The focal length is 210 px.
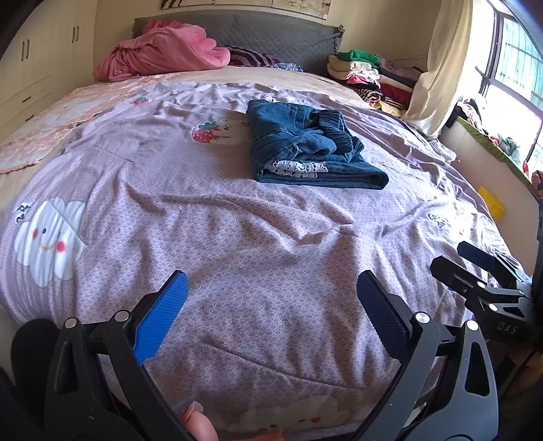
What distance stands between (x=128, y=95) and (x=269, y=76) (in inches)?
29.22

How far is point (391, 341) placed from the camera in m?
0.062

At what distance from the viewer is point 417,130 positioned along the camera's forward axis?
128.6 centimetres

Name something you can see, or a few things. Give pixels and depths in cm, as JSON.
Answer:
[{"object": "bed", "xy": [238, 237], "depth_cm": 16.5}]

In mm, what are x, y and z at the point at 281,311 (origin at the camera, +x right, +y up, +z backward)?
(7, -66, -135)

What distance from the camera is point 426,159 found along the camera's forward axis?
38.4 centimetres

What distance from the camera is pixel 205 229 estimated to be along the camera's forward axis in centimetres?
16.5

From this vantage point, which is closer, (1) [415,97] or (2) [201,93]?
(2) [201,93]

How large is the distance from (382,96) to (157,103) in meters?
1.706

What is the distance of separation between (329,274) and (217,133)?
0.254 m

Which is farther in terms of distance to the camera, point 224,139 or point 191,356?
point 224,139

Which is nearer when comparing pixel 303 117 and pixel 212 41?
pixel 303 117

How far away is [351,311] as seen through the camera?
0.449 feet

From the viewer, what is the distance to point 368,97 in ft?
4.368

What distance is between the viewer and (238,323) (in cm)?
12.7

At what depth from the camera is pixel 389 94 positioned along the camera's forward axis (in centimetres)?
134.4

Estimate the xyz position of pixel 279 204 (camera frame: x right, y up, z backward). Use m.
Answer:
(0.008, 0.012, -0.195)

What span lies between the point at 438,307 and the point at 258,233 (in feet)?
0.641
